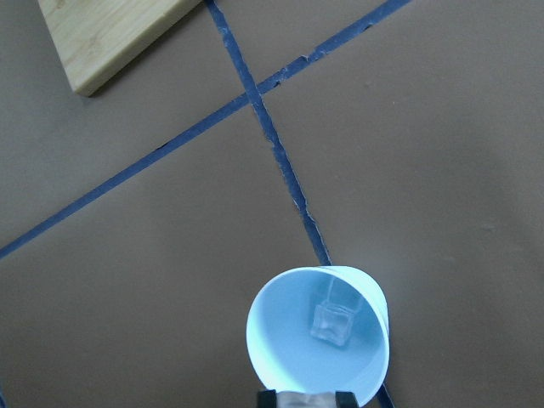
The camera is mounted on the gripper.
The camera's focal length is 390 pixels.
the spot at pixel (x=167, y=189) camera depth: 34.6 centimetres.
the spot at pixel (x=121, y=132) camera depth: 36.7 centimetres.
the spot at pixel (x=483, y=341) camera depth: 25.0 centimetres.
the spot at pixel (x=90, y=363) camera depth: 37.8 centimetres.
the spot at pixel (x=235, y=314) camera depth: 31.8 centimetres.
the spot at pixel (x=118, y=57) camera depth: 35.2 centimetres.
